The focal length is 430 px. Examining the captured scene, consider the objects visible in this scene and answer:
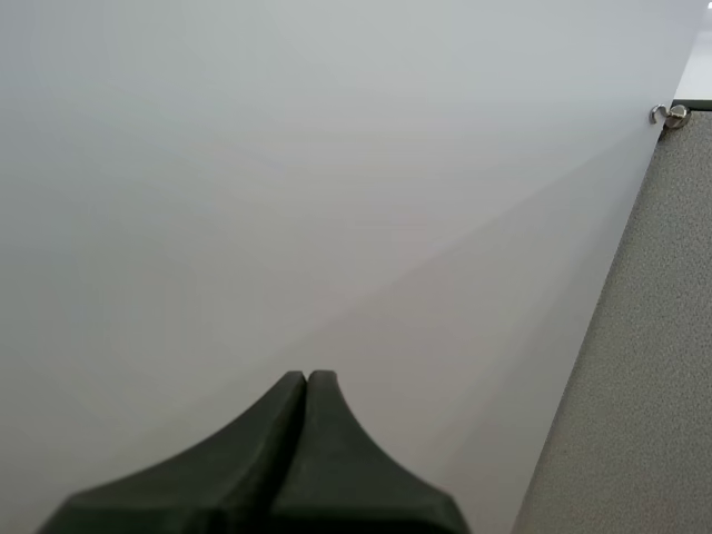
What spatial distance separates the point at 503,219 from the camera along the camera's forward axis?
1.197 feet

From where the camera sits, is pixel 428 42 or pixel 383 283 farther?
pixel 383 283

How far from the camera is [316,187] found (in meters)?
0.329

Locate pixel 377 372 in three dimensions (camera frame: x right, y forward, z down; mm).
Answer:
(18, 417, 97)

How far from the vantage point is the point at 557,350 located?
17.19 inches

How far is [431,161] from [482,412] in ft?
0.928

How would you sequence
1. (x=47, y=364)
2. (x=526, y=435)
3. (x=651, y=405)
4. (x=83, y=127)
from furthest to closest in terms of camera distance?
(x=526, y=435)
(x=651, y=405)
(x=47, y=364)
(x=83, y=127)

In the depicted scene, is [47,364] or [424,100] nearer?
[424,100]

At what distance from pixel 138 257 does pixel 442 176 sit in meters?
0.242

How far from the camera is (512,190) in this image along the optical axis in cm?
35.5

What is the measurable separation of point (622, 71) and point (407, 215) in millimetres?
197

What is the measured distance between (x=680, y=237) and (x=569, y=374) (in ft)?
0.575

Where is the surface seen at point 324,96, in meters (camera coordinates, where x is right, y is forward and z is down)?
(-0.024, 0.305, -0.125)

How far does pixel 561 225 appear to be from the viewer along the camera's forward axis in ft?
1.235

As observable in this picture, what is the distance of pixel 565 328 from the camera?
1.398ft

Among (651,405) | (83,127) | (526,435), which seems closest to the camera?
(83,127)

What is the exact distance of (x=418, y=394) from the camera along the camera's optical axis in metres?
0.441

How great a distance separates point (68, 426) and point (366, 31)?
40.7 centimetres

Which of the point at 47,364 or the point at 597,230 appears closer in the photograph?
the point at 47,364

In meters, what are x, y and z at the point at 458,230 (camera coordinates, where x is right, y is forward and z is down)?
(0.084, 0.363, -0.034)

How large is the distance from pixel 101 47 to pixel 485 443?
512mm

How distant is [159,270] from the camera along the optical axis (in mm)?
333

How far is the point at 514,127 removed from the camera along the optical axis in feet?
1.092
